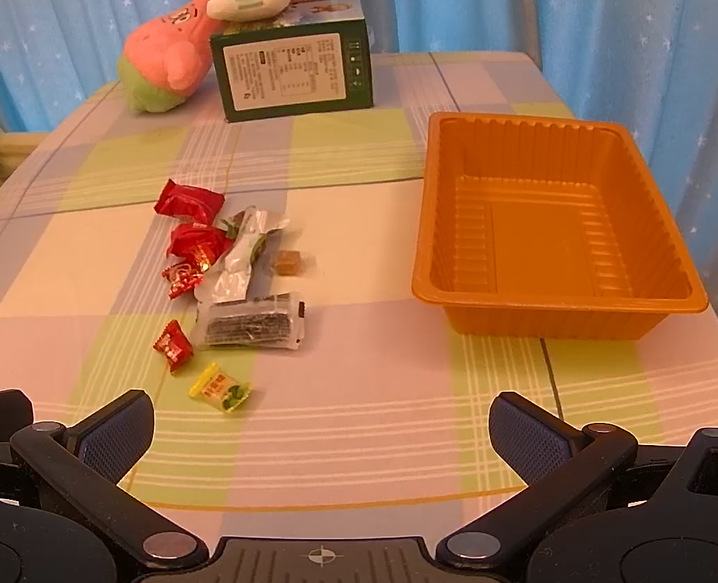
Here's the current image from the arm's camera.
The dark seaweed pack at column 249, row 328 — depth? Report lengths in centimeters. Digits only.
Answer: 38.4
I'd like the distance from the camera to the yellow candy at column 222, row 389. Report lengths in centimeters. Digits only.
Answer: 35.4
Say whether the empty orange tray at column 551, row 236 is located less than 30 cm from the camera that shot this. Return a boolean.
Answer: false
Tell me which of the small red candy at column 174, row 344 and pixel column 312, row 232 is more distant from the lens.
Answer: pixel column 312, row 232
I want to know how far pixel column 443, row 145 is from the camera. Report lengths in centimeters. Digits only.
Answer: 50.4
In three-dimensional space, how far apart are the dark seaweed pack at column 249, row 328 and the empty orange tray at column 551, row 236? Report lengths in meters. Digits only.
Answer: 0.287
